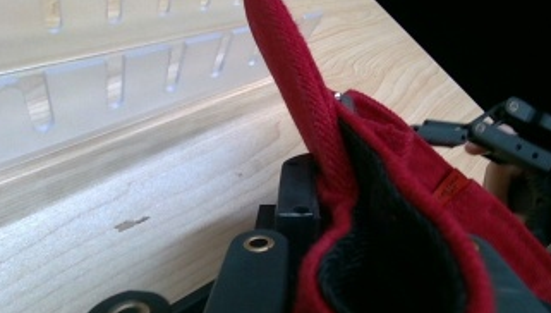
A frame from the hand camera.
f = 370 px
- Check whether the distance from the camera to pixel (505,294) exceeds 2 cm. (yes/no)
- yes
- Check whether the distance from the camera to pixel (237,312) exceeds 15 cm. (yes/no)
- no
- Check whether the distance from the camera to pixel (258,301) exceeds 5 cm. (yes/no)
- yes
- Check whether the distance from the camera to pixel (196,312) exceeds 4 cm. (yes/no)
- yes
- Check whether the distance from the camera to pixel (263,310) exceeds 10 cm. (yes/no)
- no
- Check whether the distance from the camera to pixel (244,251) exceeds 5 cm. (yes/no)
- yes
